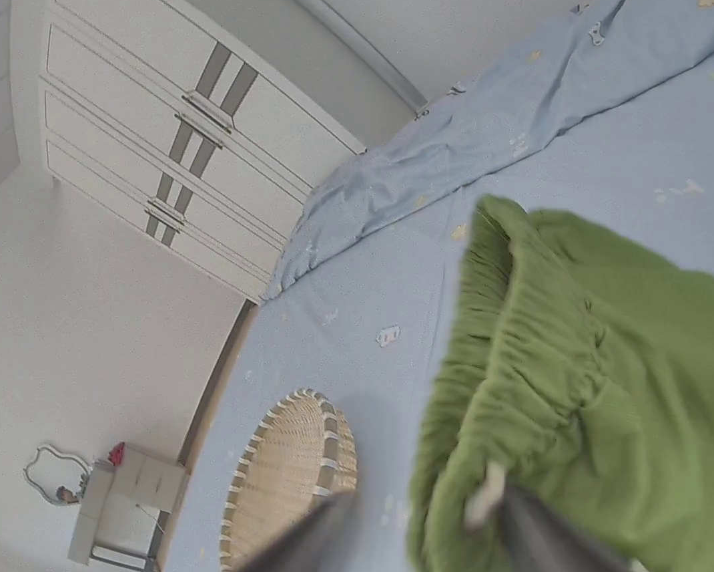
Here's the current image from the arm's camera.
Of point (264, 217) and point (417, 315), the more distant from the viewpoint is point (264, 217).
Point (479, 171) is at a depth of 54.9 cm.
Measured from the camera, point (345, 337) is 59.5 cm away.
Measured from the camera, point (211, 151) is 145.3 cm away.
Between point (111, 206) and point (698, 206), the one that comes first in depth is point (698, 206).
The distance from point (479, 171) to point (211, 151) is 129.9 cm.
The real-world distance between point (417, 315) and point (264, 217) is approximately 142.1 cm.
